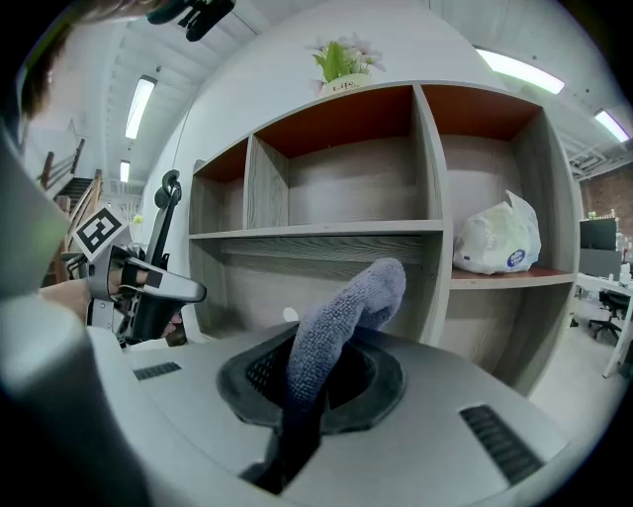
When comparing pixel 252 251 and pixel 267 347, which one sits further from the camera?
pixel 252 251

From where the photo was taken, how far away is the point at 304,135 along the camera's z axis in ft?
0.892

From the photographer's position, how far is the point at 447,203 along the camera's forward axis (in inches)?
5.16

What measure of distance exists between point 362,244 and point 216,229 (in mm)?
501

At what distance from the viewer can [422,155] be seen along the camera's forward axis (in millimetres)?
181

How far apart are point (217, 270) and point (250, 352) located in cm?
54.7

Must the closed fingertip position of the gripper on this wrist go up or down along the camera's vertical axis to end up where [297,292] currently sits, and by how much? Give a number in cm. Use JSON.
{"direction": "down", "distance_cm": 5.8}

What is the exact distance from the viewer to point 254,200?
0.903 ft

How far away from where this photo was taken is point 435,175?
0.468ft

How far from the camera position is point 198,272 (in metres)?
0.424

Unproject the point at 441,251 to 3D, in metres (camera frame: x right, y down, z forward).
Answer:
(0.141, 0.002, 0.142)

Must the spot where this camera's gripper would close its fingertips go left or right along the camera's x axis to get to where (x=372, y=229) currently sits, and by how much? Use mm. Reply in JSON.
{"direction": "right", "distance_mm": 71}

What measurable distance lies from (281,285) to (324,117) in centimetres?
39.9

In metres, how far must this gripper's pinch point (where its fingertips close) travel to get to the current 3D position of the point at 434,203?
0.199

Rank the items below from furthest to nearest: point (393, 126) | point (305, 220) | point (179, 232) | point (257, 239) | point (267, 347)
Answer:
point (179, 232) → point (257, 239) → point (305, 220) → point (393, 126) → point (267, 347)

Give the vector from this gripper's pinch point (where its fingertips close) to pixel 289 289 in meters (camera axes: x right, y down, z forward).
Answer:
(-0.069, 0.053, 0.281)

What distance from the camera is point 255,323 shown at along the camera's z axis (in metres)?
0.459

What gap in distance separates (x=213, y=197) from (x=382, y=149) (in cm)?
55.0

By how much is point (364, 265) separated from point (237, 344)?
0.889 feet

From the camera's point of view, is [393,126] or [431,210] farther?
[393,126]

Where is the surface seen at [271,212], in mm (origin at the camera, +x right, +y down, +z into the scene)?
(-103, -83, 322)

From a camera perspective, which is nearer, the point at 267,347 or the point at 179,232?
the point at 267,347

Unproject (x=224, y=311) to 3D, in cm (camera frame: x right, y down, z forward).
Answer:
(-36.7, 24.2, 50.8)

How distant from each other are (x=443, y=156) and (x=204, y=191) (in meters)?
0.625

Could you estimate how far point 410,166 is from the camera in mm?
252

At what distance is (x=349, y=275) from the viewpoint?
0.314 metres

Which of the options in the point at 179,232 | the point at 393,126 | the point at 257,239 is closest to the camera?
the point at 393,126
